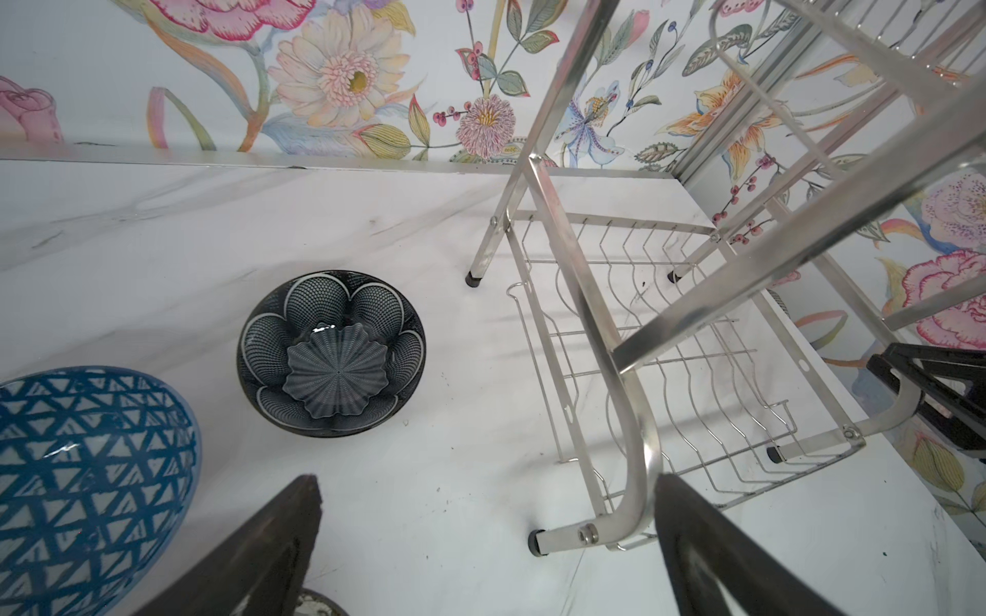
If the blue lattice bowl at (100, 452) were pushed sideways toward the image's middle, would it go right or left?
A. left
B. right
B
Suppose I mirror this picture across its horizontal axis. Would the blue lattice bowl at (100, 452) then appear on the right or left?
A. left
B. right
A
